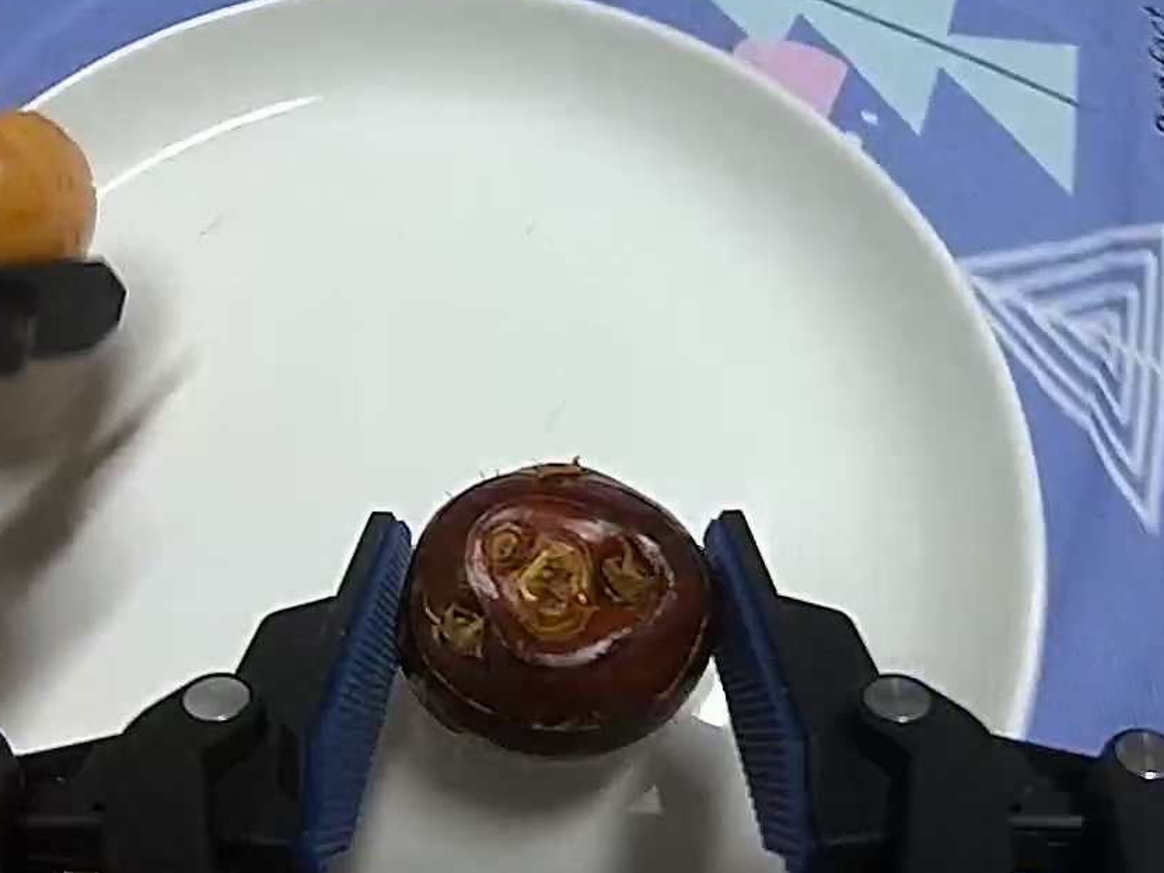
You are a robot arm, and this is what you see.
Query: If you faced the camera, which of your ears, left or right, would be nearer to the yellow fruit at pixel (2, 195)?
A: right
B: left
Result: A
Query: If the yellow fruit at pixel (2, 195) were pushed sideways until it fit snugly against the dark brown fruit at pixel (553, 600), which way would it travel in the photo, right or left?
A: left
B: right
Result: B
Query: Viewing this photo on a small screen that starts at the top and scrolls down, which of the dark brown fruit at pixel (553, 600) or the yellow fruit at pixel (2, 195) comes into view first?
A: the yellow fruit
B: the dark brown fruit
Result: A
